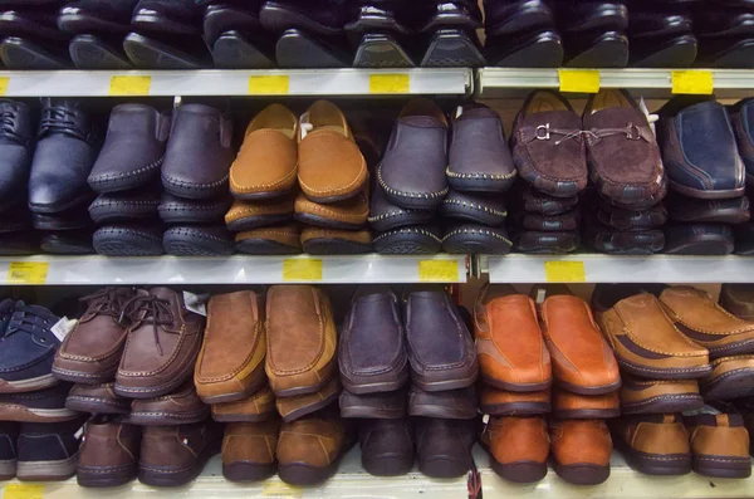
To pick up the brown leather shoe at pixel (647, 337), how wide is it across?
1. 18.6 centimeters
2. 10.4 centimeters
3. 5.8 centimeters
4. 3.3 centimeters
2

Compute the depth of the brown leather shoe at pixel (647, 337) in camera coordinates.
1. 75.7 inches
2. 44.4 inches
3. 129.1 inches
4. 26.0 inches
2

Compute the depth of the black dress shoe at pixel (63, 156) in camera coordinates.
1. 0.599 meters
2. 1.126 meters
2

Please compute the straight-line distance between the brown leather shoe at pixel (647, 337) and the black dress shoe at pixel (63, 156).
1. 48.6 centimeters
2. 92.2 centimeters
2

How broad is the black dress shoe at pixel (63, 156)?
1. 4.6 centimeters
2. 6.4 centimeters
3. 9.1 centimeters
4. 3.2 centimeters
3

